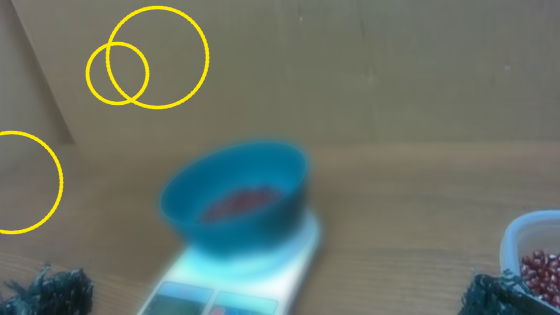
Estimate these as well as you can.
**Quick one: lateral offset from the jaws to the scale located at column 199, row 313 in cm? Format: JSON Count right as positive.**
{"right_cm": -8.0}

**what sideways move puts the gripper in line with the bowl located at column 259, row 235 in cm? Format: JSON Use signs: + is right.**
{"right_cm": -2.2}

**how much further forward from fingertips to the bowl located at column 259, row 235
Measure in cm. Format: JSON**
{"value_cm": 23.4}

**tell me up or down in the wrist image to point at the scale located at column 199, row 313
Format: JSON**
{"value": "down"}

